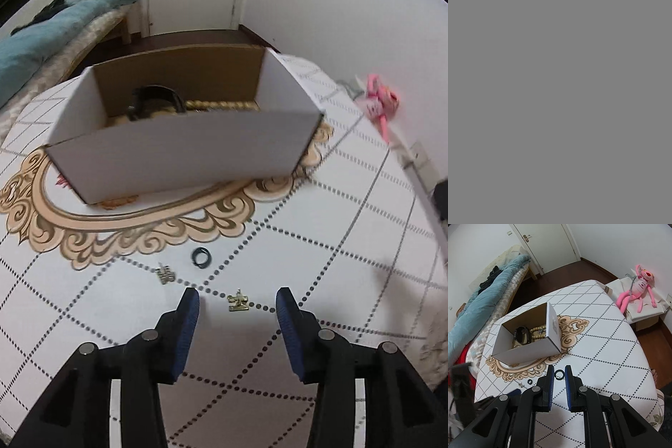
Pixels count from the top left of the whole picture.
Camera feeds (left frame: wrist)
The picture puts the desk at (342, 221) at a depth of 163 mm.
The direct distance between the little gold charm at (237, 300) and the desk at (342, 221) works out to 107 mm.
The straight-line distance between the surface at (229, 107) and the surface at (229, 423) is 267 mm.
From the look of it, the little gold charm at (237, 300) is 132 mm from the camera.
